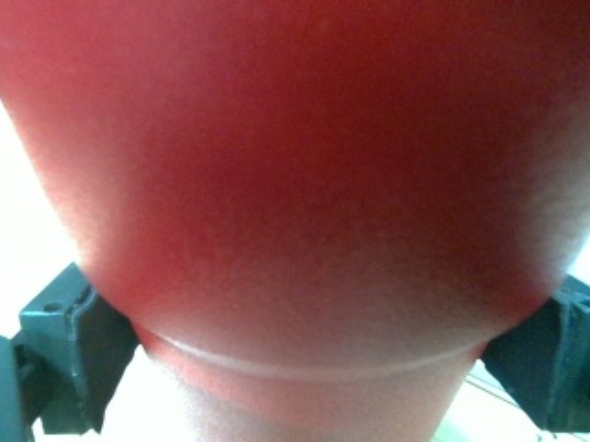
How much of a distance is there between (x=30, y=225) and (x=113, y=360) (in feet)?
0.750

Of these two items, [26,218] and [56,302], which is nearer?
[56,302]

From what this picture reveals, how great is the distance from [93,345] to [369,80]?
6.4 centimetres

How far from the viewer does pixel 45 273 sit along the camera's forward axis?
221mm

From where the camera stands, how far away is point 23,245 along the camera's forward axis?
0.779 ft

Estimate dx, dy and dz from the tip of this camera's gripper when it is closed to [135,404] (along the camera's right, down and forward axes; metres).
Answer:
(-0.069, 0.074, 0.058)

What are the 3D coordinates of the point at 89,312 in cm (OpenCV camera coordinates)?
(-3.5, 1.6, 6.5)

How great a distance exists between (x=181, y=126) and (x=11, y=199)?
0.309 metres

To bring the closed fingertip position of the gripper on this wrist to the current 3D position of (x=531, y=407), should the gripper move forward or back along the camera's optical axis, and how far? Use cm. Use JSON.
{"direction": "back", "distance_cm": 3.5}

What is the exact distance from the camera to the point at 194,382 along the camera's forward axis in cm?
6.5

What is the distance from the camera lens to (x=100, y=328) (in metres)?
0.069

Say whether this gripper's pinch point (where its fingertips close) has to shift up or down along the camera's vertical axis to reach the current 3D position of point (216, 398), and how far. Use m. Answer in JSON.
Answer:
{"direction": "down", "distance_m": 0.023}

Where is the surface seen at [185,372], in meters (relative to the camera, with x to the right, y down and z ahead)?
(-0.018, 0.025, 0.064)

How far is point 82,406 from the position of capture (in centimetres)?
6.6

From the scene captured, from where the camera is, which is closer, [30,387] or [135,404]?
[30,387]

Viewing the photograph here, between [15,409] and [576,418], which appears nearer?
[15,409]

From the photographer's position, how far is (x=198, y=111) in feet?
0.103

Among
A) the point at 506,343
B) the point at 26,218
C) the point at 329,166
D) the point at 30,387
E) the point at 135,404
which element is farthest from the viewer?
the point at 26,218

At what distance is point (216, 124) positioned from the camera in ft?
0.105

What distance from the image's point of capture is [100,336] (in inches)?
2.74

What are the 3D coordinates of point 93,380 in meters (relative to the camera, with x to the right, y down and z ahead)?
(-0.035, 0.028, 0.067)

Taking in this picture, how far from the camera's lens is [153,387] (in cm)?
17.7

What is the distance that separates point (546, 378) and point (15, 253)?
269 mm

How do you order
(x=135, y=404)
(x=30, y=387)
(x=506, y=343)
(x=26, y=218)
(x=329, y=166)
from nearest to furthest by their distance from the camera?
1. (x=329, y=166)
2. (x=30, y=387)
3. (x=506, y=343)
4. (x=135, y=404)
5. (x=26, y=218)

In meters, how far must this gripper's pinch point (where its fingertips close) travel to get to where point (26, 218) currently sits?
0.233
